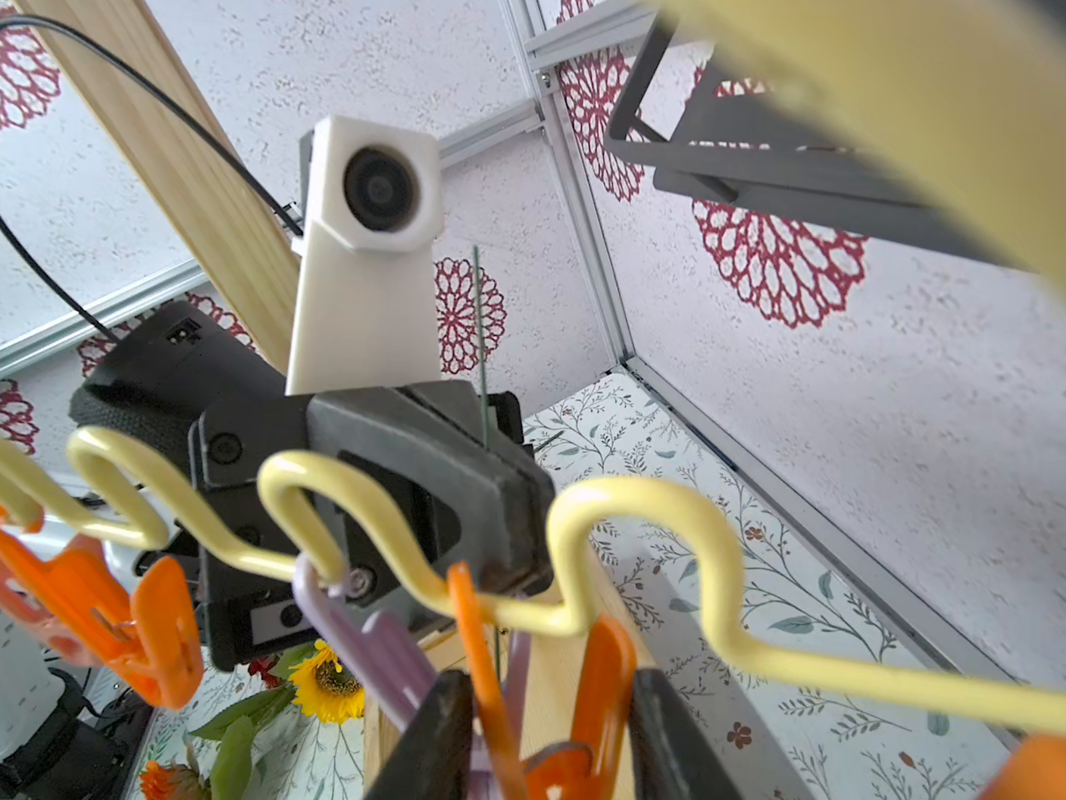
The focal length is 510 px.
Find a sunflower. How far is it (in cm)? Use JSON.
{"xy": [330, 692], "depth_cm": 50.2}
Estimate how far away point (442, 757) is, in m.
0.073
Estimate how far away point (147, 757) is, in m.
0.557
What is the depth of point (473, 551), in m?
0.097
